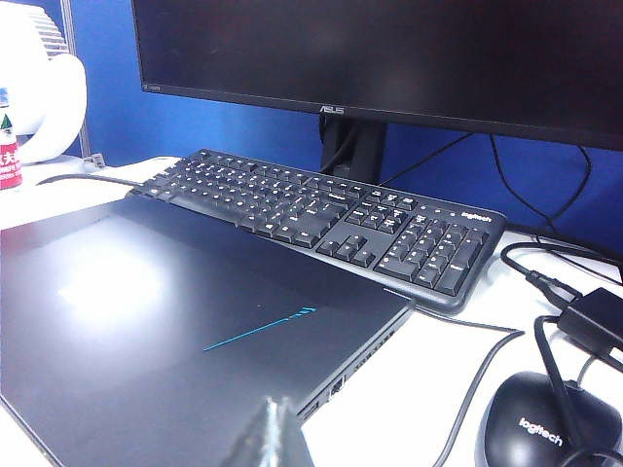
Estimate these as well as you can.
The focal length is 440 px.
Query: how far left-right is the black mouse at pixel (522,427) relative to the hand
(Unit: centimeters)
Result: right 10.9 centimeters
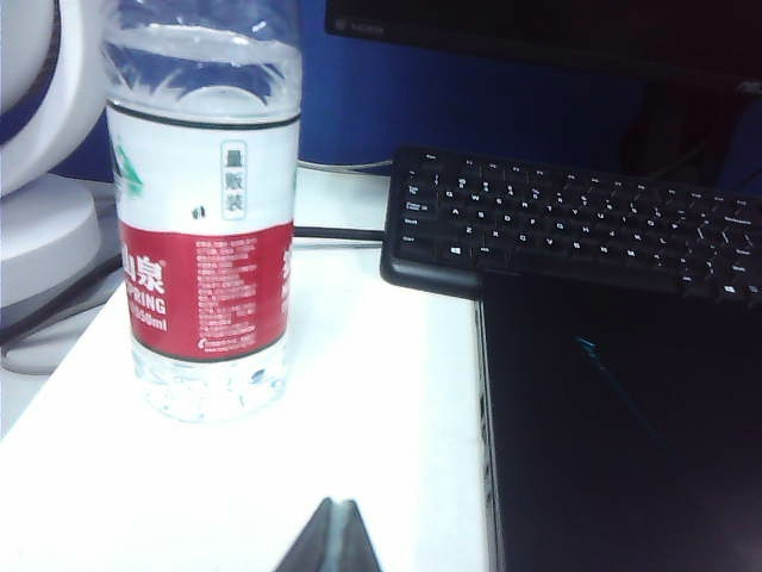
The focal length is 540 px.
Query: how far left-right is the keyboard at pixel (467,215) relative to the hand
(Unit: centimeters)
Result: right 6.1 centimeters
